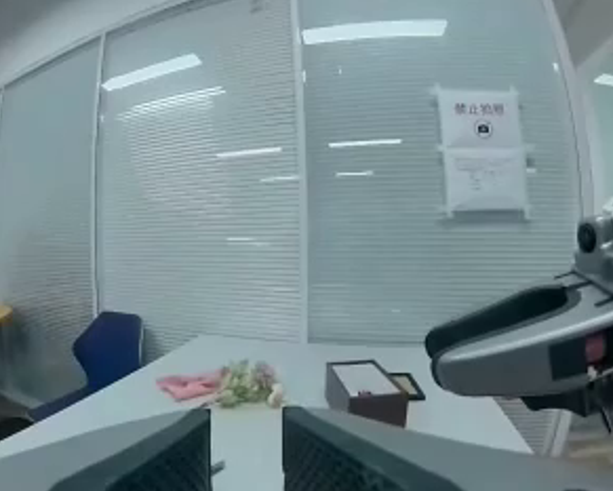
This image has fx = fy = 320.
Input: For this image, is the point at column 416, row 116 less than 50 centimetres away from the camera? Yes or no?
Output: no
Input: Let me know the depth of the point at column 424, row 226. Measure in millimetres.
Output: 1210 millimetres
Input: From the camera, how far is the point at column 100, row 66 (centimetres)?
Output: 143.5 centimetres
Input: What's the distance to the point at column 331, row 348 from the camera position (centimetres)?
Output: 118.2 centimetres
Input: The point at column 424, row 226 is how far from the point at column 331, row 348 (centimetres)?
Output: 58.1 centimetres
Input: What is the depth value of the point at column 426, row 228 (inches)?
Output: 47.6 inches
